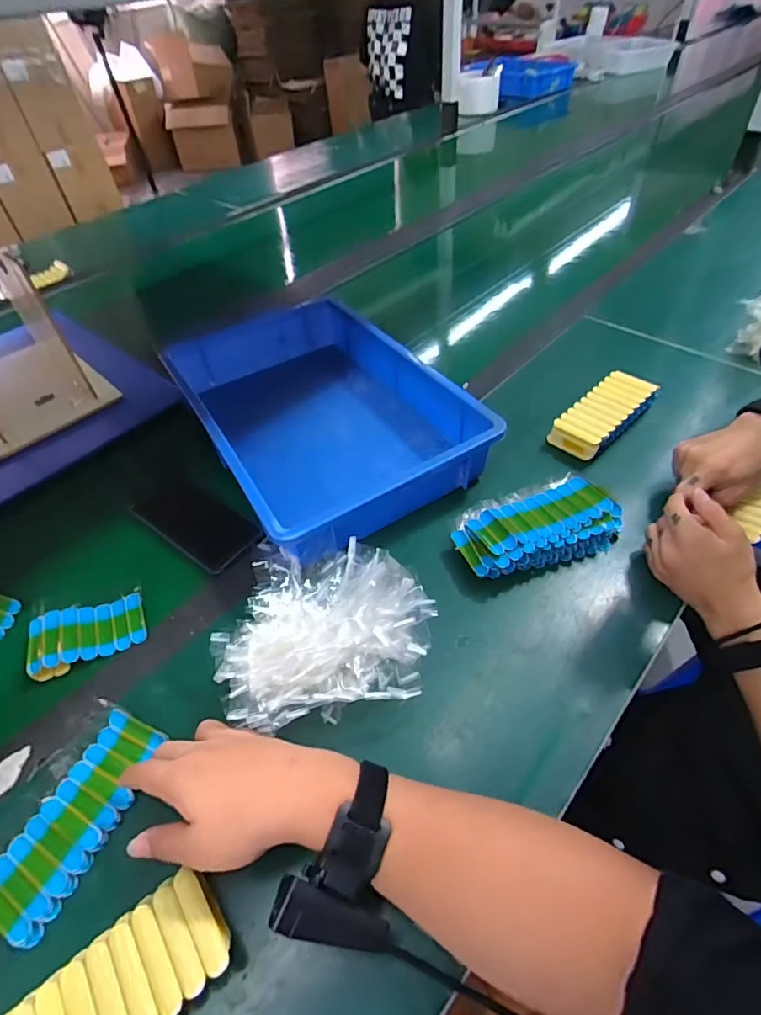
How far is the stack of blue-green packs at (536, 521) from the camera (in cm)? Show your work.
Edge pixels: (461, 556), (619, 505)
True size across the line of sight ≈ 18.0 cm
Size in pixels = √((619 - 461)² + (556 - 505)²) = 166 px
Focal length ≈ 510 px
Depth = focal length × true size / size in pixels = 510 × 18.0 / 166 = 55.3 cm
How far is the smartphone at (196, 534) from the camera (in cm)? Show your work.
Edge pixels: (156, 492), (242, 556)
True size across the line of sight ≈ 12.6 cm
Size in pixels = √((242 - 156)² + (556 - 492)²) = 107 px
Depth = focal length × true size / size in pixels = 510 × 12.6 / 107 = 60.1 cm
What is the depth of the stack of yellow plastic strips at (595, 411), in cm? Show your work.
Edge pixels: (561, 451), (640, 378)
True size across the line of sight ≈ 14.3 cm
Size in pixels = √((640 - 561)² + (451 - 378)²) = 108 px
Depth = focal length × true size / size in pixels = 510 × 14.3 / 108 = 67.5 cm
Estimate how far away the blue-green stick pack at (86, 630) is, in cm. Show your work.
Edge pixels: (26, 653), (144, 614)
True size across the line of sight ≈ 12.4 cm
Size in pixels = √((144 - 26)² + (653 - 614)²) = 124 px
Depth = focal length × true size / size in pixels = 510 × 12.4 / 124 = 51.0 cm
